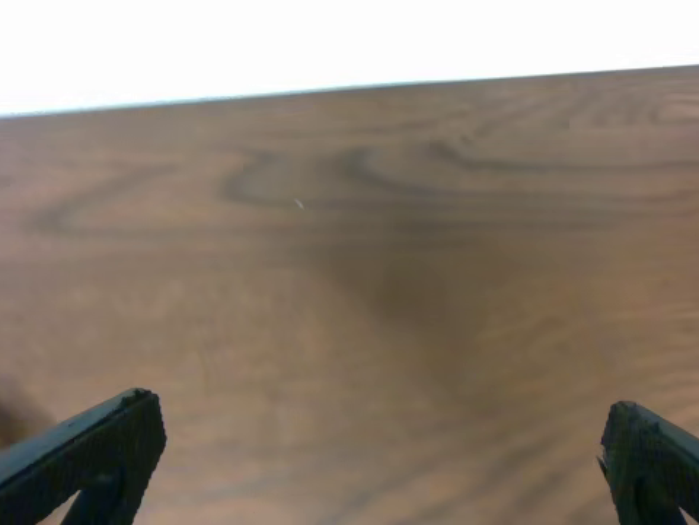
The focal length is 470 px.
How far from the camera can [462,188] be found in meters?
0.366

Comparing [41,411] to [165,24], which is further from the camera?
[165,24]

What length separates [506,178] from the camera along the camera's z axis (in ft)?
1.213

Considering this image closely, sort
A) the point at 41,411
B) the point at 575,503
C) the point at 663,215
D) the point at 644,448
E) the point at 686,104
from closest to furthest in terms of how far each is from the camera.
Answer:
the point at 644,448, the point at 575,503, the point at 41,411, the point at 663,215, the point at 686,104

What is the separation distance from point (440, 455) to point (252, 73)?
31.1cm

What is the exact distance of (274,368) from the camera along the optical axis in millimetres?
313

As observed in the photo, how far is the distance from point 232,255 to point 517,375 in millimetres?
214

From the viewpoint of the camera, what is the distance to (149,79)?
1.213 feet

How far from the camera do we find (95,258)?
0.342m

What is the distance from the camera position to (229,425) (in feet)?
0.984

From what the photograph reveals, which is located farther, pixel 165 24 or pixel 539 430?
pixel 165 24

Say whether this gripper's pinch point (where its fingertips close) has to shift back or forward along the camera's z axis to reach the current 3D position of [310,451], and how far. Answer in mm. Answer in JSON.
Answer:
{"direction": "forward", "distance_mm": 199}

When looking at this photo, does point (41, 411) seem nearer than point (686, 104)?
Yes

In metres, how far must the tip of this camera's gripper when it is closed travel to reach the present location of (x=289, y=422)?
0.220

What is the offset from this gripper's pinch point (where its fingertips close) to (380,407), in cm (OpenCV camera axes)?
(1.5, 5.9, 20.9)

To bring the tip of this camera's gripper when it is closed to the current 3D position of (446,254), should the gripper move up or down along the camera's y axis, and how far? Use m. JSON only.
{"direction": "up", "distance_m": 0.040}

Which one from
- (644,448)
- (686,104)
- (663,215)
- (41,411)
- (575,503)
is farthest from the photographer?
(686,104)

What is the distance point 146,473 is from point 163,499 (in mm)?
222

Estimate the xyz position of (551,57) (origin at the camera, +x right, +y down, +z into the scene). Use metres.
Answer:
(0.172, -0.174, 0.389)

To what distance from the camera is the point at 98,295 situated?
1.090 feet

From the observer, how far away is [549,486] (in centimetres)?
28.4

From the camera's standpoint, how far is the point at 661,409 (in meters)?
0.301

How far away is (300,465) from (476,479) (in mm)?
109

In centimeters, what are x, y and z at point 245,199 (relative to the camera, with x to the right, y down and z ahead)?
(-7.8, -4.8, 36.1)

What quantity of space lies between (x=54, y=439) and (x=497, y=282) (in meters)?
0.301

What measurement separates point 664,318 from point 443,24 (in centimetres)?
26.9

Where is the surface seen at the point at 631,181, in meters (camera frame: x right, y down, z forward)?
(0.230, -0.066, 0.369)
